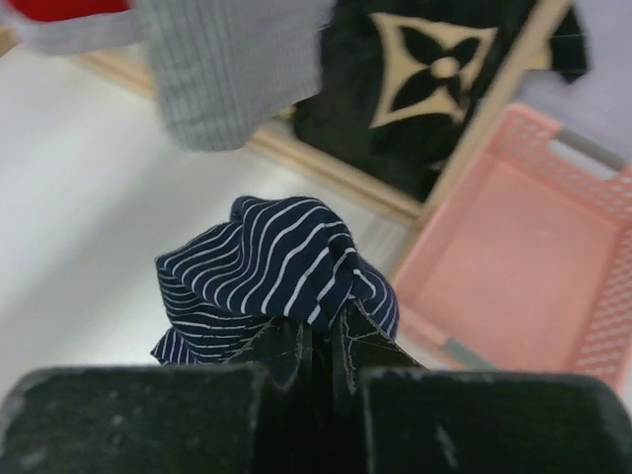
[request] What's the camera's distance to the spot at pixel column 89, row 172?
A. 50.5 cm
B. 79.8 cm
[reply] A
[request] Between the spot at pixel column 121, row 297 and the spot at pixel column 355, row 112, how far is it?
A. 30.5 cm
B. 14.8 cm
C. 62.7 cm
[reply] A
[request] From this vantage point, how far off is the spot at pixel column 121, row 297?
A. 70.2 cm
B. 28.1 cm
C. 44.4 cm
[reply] C
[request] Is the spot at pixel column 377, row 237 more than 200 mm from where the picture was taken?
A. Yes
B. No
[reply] A
